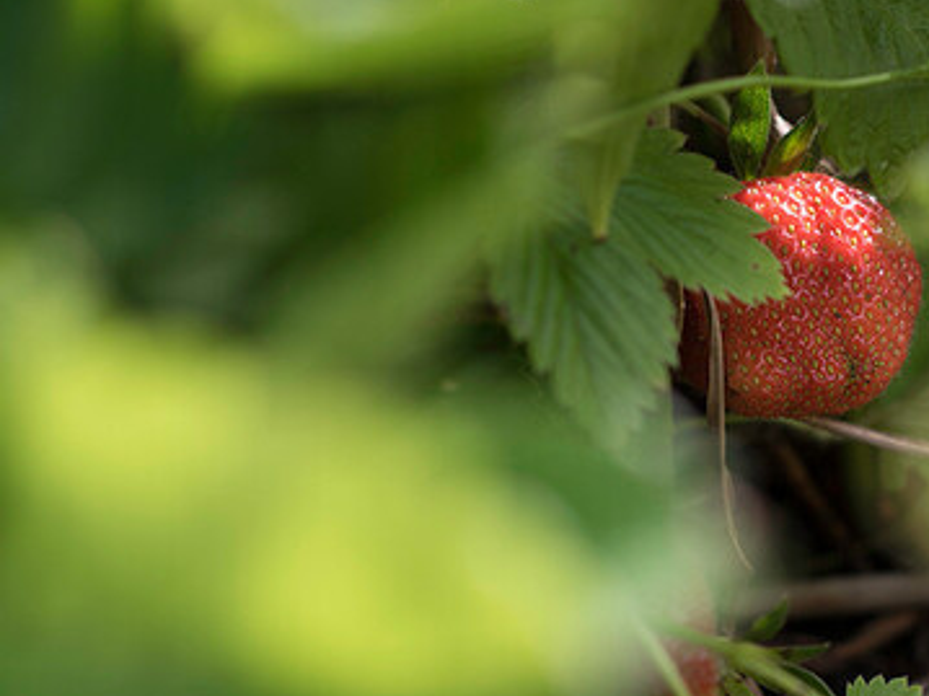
The distance between the lens and the green leaf at pixel 881,45 is 10 inches.
Comparing how far the thin stem at pixel 883,78 and the blurred green leaf at pixel 627,55 are from the camera, the nearer is the blurred green leaf.
Taking depth into account, the thin stem at pixel 883,78 and the blurred green leaf at pixel 627,55 are 2 inches apart.
From where the picture was taken, the ripe red strawberry at pixel 816,306 is about 11 inches away.
